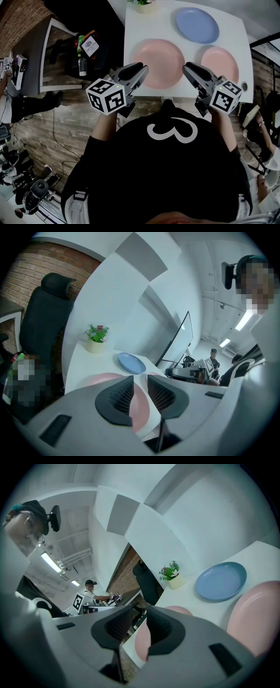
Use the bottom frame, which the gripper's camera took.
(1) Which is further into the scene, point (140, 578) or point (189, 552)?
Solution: point (140, 578)
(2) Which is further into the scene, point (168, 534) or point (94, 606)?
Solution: point (168, 534)
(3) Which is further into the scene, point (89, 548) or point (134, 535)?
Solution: point (89, 548)
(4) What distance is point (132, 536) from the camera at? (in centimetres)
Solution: approx. 64.5 centimetres
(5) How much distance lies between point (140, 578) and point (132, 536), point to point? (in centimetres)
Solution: approx. 59.5 centimetres
